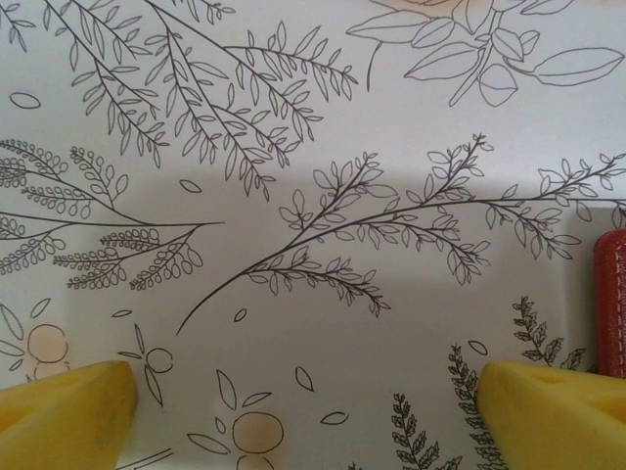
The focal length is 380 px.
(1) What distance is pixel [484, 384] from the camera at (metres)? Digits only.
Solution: 0.094
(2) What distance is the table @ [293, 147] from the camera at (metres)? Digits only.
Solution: 0.092
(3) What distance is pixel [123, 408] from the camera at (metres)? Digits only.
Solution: 0.084
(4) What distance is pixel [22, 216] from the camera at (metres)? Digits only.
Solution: 0.096
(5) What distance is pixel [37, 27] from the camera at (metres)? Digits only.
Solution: 0.094
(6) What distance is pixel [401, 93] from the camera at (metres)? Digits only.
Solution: 0.091
